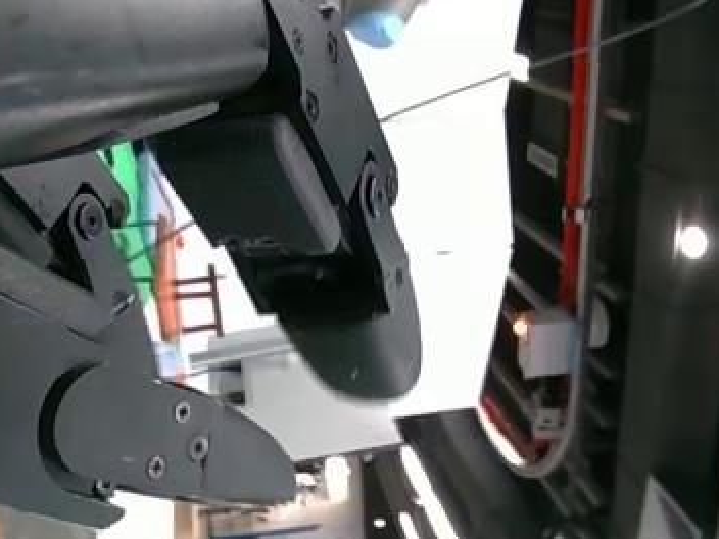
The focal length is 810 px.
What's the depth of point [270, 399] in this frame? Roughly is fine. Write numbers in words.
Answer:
one hundred fifty-nine centimetres
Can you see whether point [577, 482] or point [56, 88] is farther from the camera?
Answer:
point [577, 482]
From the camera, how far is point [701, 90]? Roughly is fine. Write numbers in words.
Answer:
three hundred seventy-six centimetres
